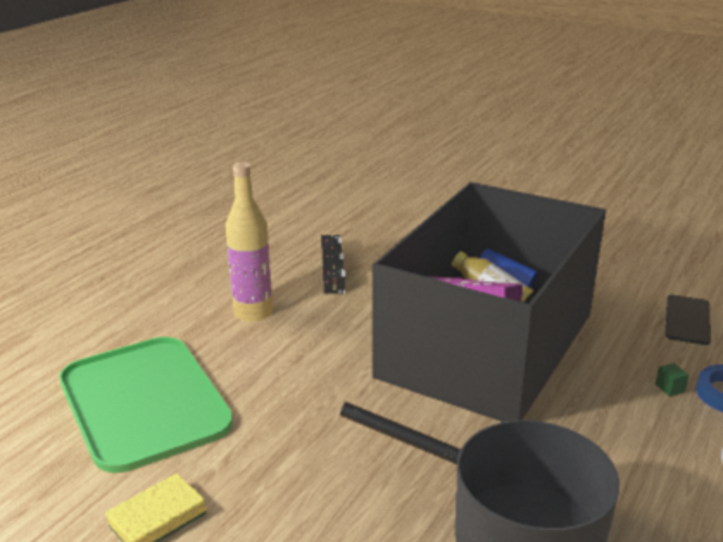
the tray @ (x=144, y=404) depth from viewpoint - 1.3 meters
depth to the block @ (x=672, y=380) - 1.4 meters
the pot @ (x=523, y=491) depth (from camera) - 1.2 meters
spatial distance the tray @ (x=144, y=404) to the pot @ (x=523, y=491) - 0.6 meters
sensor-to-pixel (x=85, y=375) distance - 1.4 meters
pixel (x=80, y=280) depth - 1.7 meters
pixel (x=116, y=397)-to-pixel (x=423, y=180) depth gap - 0.8 meters
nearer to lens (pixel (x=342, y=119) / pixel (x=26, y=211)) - pixel (x=26, y=211)
